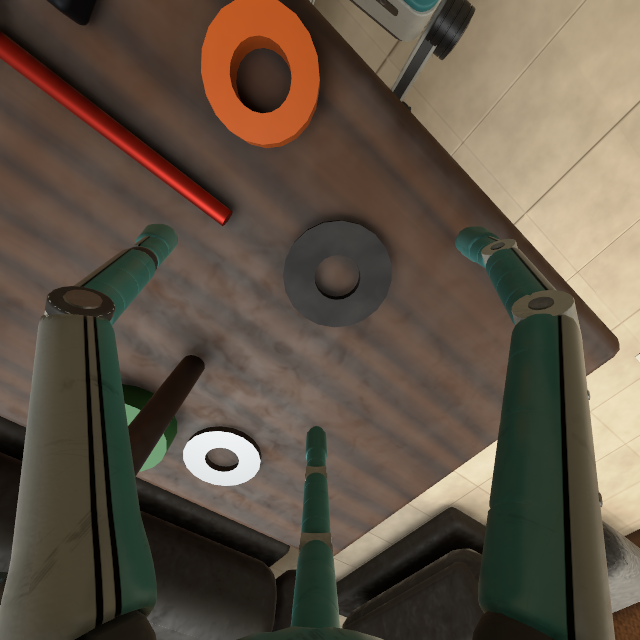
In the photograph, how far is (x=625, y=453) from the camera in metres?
1.536

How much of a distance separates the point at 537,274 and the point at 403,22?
0.745 m

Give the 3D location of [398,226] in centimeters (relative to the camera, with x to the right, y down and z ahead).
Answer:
(7.2, -8.6, 26.2)

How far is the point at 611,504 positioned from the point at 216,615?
2.263 meters

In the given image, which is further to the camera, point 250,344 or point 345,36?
point 345,36

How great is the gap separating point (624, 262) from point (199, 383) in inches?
61.90

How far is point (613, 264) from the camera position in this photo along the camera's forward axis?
1113 mm

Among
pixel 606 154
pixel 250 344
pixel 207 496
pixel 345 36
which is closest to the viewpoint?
pixel 250 344

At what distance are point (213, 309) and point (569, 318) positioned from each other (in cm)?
28.1

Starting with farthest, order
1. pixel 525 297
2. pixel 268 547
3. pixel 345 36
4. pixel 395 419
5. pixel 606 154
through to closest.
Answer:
pixel 268 547 > pixel 606 154 > pixel 345 36 > pixel 395 419 > pixel 525 297

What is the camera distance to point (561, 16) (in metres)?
0.817

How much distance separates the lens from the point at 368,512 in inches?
16.89

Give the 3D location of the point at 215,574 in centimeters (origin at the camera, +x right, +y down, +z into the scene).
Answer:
(-48.8, 118.7, 132.4)

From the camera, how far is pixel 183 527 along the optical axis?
153.0 centimetres

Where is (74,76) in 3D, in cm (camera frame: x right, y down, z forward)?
(-18.6, -18.5, 21.5)

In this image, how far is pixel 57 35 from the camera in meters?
0.206

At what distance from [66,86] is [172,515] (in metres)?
1.848

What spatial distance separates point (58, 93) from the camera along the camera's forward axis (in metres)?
0.206

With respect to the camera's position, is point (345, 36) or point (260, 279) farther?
point (345, 36)

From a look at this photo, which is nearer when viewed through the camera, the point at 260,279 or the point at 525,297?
the point at 525,297

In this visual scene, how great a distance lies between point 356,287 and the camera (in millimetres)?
278

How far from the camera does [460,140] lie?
939 mm

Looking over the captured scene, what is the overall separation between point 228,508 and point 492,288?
1.510ft
